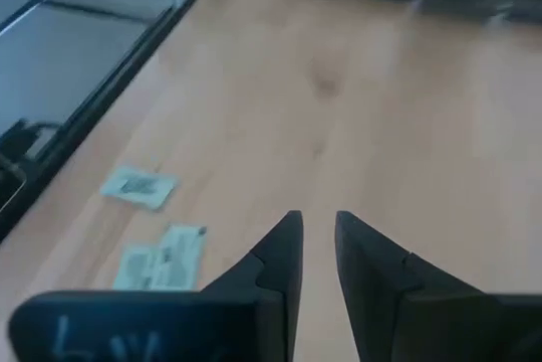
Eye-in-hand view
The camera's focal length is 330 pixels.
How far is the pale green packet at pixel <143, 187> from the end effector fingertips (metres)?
0.234 metres
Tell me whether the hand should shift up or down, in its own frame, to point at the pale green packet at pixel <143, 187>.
down
